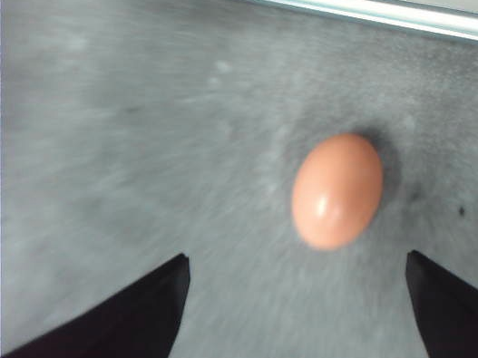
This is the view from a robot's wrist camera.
How wide is the egg, so I know how far to open the claw? Round it. Answer: 4cm
How far off is the egg from whoever took this picture? Round it. Answer: 19cm
